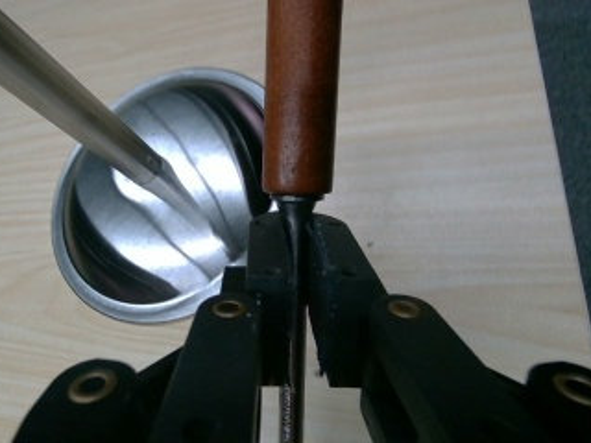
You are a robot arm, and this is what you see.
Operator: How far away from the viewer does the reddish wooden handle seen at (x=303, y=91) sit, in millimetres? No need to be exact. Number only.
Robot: 84
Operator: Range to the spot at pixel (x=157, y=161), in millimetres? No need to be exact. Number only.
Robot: 192
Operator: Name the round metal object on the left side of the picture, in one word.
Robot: Bowl
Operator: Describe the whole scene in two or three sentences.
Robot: A black gripper holds the dark metal shaft of a tool with a reddish-brown wooden handle above a pale wood-grain table. Behind it on the left is a shiny round metal bowl, with a greyish rod reaching over it from the upper left. A dark surface shows past the table's edge on the right.
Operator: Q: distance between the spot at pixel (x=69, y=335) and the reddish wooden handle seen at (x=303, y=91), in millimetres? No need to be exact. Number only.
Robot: 185
